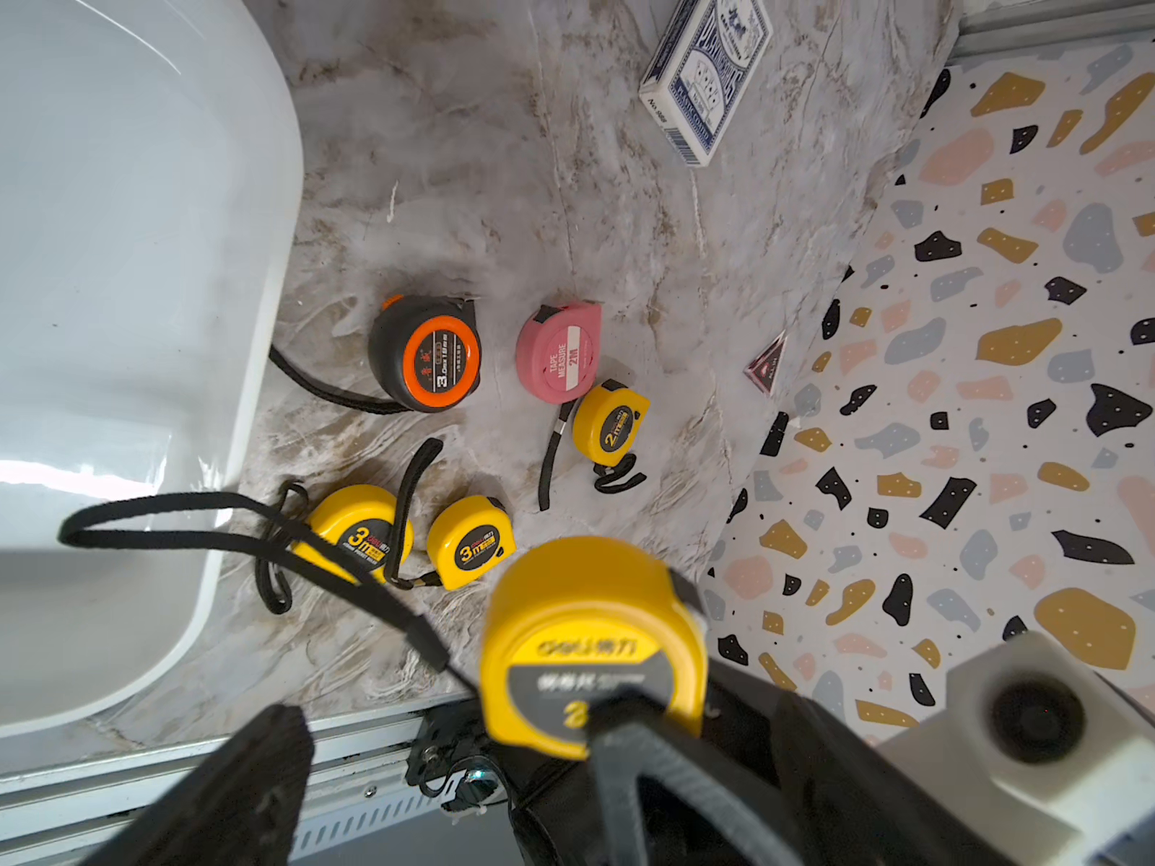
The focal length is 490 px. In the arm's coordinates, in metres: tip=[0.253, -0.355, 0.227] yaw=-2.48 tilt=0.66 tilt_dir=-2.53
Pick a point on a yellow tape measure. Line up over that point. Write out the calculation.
Yellow tape measure: at (595, 629)
Spot straight below the gripper: (488, 655)
Gap right in the image ≈ 0.019 m
Gap up in the image ≈ 0.008 m
Image right, in the arm's axes = (cos(yaw), sin(yaw)) = (cos(-2.48), sin(-2.48)) = (-0.789, -0.614)
Image up, in the arm's axes = (-sin(yaw), cos(yaw)) = (0.614, -0.789)
Move = gap right × image right + gap up × image up = 0.019 × (-0.789, -0.614) + 0.008 × (0.614, -0.789) = (-0.010, -0.018) m
New position = tip + move = (0.253, -0.355) + (-0.010, -0.018) = (0.243, -0.373) m
Length of the move = √((-0.010)² + (-0.018)²) = 0.021 m
Lined up before the move (within 0.02 m)? 0.021 ≥ 0.02, so no
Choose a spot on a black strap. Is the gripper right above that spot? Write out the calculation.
Black strap: at (355, 401)
Spot straight below the gripper: (488, 655)
Gap right in the image ≈ 0.031 m, after correcting for the viewing angle (in raw pixels, the point is left of the landing spot)
Gap up in the image ≈ -0.012 m, after correcting for the viewing angle (in raw pixels, the point is above the landing spot)
Image right, in the arm's axes = (cos(yaw), sin(yaw)) = (cos(-2.48), sin(-2.48)) = (-0.789, -0.614)
Image up, in the arm's axes = (-sin(yaw), cos(yaw)) = (0.614, -0.789)
Move = gap right × image right + gap up × image up = 0.031 × (-0.789, -0.614) + (-0.012) × (0.614, -0.789) = (-0.032, -0.010) m
New position = tip + move = (0.253, -0.355) + (-0.032, -0.010) = (0.221, -0.365) m
Length of the move = √((-0.032)² + (-0.010)²) = 0.034 m
Lined up (within 0.02 m)? 0.034 ≥ 0.02, so no
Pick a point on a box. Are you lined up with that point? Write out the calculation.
Box: at (716, 40)
Spot straight below the gripper: (488, 655)
Gap right in the image ≈ 0.273 m
Gap up in the image ≈ 0.154 m
Image right, in the arm's axes = (cos(yaw), sin(yaw)) = (cos(-2.48), sin(-2.48)) = (-0.789, -0.614)
Image up, in the arm's axes = (-sin(yaw), cos(yaw)) = (0.614, -0.789)
Move = gap right × image right + gap up × image up = 0.273 × (-0.789, -0.614) + 0.154 × (0.614, -0.789) = (-0.121, -0.289) m
New position = tip + move = (0.253, -0.355) + (-0.121, -0.289) = (0.132, -0.644) m
Length of the move = √((-0.121)² + (-0.289)²) = 0.313 m
Lined up (within 0.02 m)? 0.313 ≥ 0.02, so no
